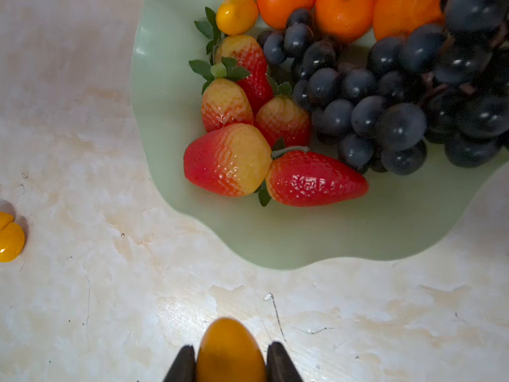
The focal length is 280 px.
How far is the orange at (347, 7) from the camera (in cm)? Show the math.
Physical span ≈ 3.7 cm
Edge pixels: (316, 0), (373, 14)
Span in the image = sqrt((373 - 316)^2 + (14 - 0)^2) = 59 px
Depth = focal length * physical span / span in the image = 280 * 3.7 / 59 = 17.6 cm
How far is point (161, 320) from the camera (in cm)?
24.4
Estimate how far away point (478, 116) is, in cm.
10.5
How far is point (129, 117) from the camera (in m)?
0.262
